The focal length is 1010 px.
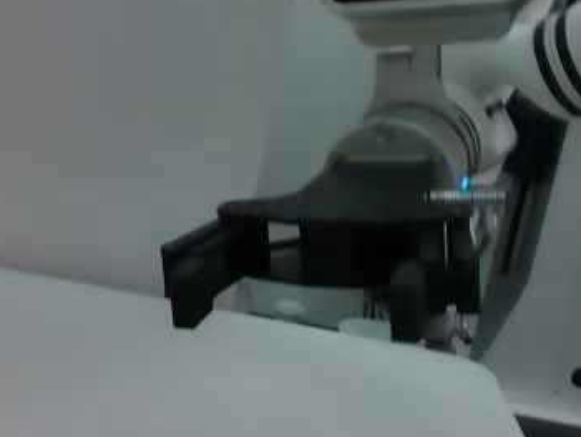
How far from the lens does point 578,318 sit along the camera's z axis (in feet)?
7.496

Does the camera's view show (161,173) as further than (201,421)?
Yes

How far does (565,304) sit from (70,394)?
1.823 m

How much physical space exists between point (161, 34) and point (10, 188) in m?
0.171

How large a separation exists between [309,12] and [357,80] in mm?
205

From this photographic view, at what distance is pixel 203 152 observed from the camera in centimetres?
77.8

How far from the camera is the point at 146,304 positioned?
761mm

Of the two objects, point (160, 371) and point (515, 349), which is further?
point (515, 349)

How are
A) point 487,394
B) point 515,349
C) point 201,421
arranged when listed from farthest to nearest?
1. point 515,349
2. point 487,394
3. point 201,421

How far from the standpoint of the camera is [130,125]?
771mm

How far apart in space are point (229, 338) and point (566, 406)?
1.769 m

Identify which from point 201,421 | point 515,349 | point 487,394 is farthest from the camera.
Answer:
point 515,349

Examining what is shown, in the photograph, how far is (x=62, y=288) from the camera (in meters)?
0.762

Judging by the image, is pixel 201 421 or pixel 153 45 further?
pixel 153 45

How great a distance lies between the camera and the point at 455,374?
2.456 feet

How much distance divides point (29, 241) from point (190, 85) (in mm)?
180

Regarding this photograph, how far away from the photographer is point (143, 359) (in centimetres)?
65.6

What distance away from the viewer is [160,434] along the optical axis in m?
0.557

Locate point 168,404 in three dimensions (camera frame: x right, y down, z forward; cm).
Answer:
(-7.2, 11.0, 59.8)

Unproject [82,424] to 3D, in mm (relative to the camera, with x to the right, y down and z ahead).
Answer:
(-114, 113, 551)

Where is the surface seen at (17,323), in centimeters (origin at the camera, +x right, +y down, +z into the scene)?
(-18.4, 7.1, 67.3)

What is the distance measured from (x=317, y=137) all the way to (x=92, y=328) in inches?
74.11

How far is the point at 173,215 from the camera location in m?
0.790
